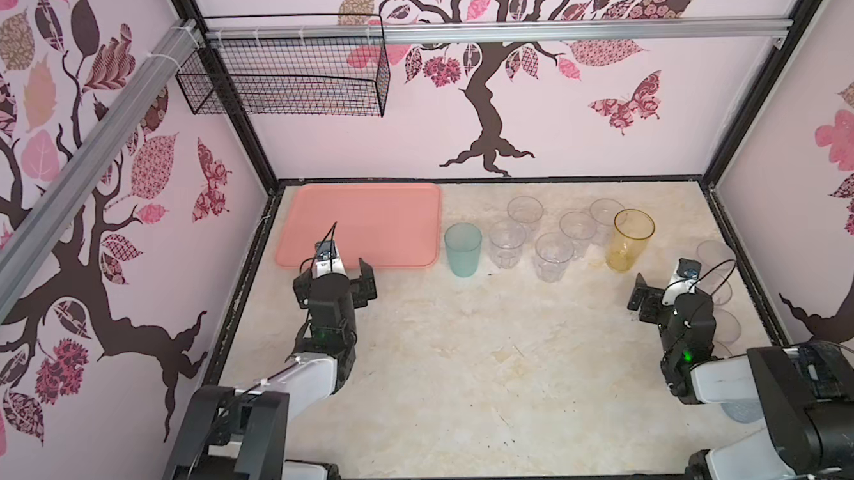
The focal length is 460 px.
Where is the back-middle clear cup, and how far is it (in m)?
(579, 227), 1.083 m
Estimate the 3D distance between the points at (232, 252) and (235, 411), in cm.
64.1
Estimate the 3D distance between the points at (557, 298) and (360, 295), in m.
0.43
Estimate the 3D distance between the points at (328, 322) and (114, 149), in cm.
40.5
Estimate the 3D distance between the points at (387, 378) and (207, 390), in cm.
47.0
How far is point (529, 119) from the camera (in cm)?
115.3
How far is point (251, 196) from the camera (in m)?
1.18
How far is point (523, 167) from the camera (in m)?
1.24
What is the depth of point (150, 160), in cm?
81.1
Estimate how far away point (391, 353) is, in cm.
93.2
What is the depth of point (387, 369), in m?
0.92
